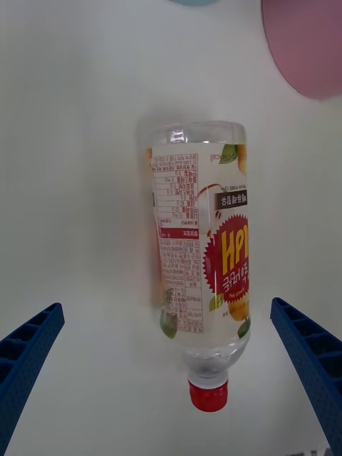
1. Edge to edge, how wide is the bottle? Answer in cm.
7.8 cm
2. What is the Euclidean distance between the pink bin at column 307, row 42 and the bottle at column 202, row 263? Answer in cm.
20.1 cm
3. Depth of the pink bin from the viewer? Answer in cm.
22.4 cm
